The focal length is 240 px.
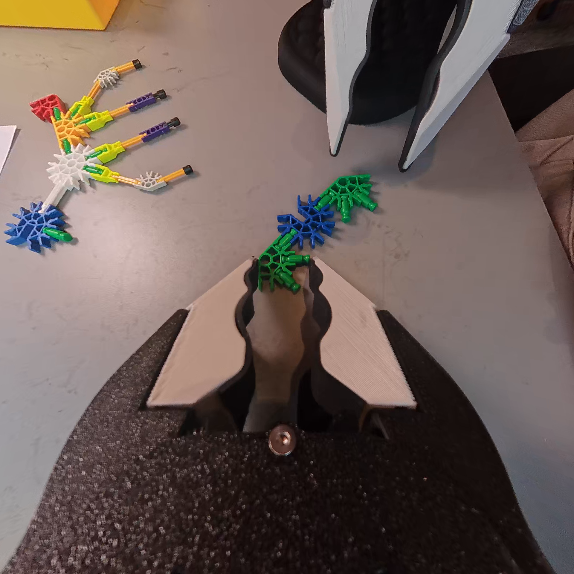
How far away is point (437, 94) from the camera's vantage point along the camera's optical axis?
12.2 centimetres

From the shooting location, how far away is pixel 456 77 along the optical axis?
0.12 metres

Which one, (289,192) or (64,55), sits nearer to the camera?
(289,192)

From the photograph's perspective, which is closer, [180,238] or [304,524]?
[304,524]

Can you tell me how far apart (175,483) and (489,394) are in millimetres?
155

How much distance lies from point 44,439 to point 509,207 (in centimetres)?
31.4

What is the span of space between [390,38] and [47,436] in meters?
0.34

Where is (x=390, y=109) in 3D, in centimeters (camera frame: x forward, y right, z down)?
(17.6, 7.6, -13.0)

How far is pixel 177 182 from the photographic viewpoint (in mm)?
179

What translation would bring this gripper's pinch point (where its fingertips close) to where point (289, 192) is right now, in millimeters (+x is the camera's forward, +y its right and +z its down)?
(19, 2, -53)

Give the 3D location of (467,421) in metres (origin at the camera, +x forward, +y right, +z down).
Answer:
(0.060, 0.045, 0.033)

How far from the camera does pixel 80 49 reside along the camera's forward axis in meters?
0.23

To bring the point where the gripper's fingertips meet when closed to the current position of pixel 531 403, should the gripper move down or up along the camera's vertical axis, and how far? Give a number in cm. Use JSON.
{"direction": "down", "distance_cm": 7.6}

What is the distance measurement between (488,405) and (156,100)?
31.5 centimetres

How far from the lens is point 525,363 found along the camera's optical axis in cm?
13.2

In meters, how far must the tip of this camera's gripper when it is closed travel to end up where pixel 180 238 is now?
0.08

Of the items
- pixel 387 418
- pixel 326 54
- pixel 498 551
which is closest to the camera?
pixel 498 551

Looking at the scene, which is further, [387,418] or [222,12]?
[222,12]

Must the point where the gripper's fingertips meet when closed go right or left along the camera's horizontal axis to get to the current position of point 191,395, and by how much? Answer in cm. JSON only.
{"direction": "left", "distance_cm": 2.6}

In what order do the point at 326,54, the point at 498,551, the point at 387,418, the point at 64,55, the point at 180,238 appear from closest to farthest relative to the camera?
the point at 498,551 < the point at 387,418 < the point at 326,54 < the point at 180,238 < the point at 64,55

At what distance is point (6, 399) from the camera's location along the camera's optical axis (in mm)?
141

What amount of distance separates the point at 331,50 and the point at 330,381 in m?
0.16

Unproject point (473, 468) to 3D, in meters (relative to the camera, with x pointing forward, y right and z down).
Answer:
(0.051, 0.040, 0.039)

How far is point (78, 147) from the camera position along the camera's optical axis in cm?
18.5

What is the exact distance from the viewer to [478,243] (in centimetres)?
15.2

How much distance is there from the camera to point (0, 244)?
17.1 centimetres

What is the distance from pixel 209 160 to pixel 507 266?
21.4 centimetres
